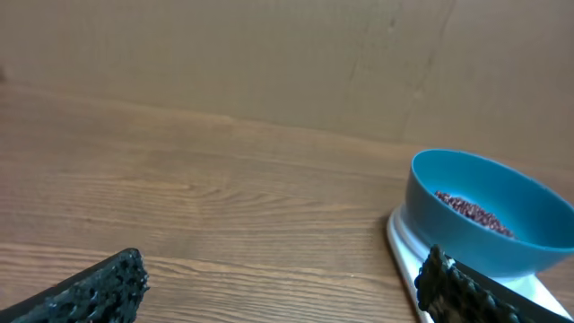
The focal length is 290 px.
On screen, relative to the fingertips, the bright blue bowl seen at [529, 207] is higher.
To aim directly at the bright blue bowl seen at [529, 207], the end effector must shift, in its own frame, down.
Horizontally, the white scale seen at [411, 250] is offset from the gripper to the right.
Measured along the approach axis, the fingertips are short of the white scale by 17.2 centimeters.
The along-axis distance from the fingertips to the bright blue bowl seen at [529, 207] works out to 21.1 centimeters.
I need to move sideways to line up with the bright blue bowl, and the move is 28.5 centimeters right.
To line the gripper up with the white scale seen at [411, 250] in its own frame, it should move 13.5 centimeters right and 15.5 centimeters down.
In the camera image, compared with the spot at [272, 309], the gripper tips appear higher.
